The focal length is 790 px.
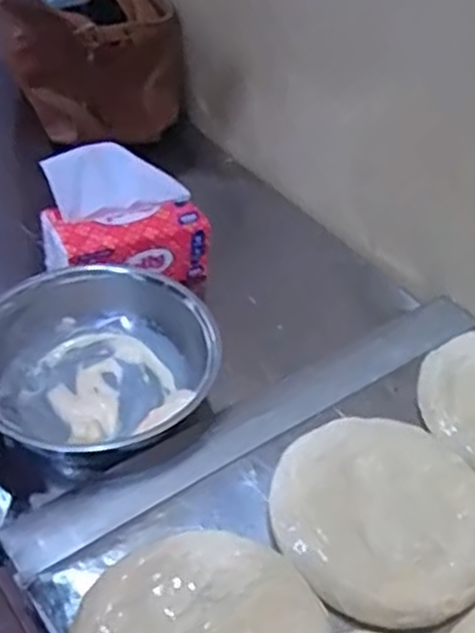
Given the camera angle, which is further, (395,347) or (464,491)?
(395,347)

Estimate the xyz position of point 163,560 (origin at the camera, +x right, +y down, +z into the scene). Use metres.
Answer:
(-0.061, 0.201, 0.645)

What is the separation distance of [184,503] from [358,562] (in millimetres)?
164

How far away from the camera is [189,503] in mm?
711

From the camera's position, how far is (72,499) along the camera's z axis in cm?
76.5

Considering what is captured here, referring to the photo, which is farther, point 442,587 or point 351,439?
point 351,439

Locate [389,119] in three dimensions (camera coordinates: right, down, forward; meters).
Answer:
(0.213, -0.275, 1.111)

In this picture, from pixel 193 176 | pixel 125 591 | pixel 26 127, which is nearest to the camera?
pixel 125 591

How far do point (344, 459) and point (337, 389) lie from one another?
0.103 meters

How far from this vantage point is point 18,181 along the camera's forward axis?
141.1 cm

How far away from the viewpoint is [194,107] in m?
1.322

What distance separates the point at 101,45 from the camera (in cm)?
116.7

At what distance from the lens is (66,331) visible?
0.952m

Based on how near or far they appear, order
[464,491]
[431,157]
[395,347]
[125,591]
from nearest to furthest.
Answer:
[125,591] → [464,491] → [395,347] → [431,157]

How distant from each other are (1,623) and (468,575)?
1007 mm

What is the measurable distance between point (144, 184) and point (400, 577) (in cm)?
58.8

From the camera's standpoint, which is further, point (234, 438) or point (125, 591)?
point (234, 438)

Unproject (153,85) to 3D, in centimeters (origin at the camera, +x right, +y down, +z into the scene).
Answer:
(-13.1, -36.0, 126.7)

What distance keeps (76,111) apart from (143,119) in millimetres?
108

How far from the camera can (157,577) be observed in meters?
0.637

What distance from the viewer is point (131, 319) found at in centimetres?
96.0

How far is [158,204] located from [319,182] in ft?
0.879

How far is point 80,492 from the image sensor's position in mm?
773
